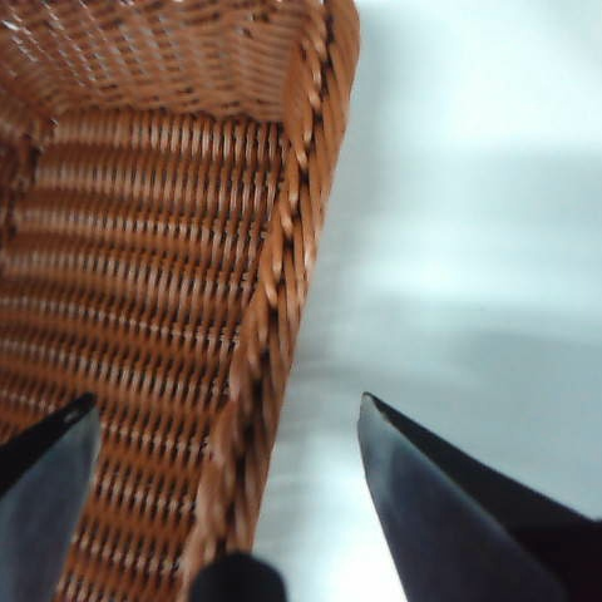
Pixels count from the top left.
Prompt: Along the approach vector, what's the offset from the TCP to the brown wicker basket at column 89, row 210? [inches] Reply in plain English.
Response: Only counting the approach direction, the brown wicker basket at column 89, row 210 is forward of the fingertip plane by 6.3 inches.

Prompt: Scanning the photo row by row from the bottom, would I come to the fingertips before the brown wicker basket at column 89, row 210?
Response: Yes.

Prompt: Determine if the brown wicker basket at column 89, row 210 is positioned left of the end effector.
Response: yes

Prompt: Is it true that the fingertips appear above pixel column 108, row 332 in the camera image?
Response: No.

